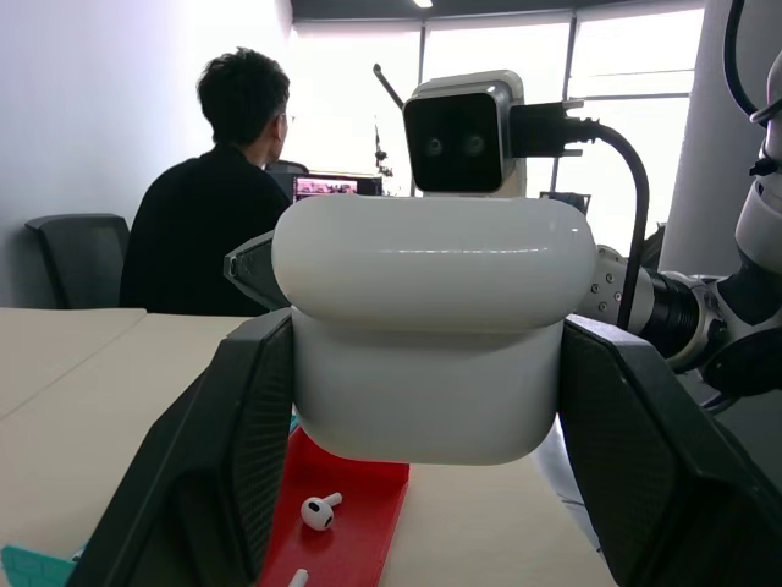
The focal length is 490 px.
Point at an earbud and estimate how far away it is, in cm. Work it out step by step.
Position in the image: (315, 510)
Edges: (320, 500), (325, 528)
Apparent size = √((325 - 320)² + (528 - 500)²) = 28 px
Real size ≈ 1.8 cm
Depth = focal length · real size / apparent size = 490 · 1.8 / 28 = 31.5 cm
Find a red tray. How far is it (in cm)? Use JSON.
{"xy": [343, 555], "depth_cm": 29.1}
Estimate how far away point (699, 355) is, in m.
0.28
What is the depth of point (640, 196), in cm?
18.3
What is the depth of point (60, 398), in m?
0.49
